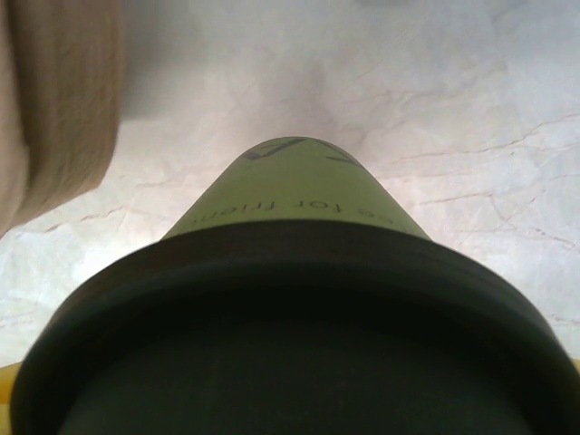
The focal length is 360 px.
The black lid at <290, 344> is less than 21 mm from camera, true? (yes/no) no
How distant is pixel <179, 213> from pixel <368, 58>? ~127 mm
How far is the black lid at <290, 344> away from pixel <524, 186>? ~197 mm
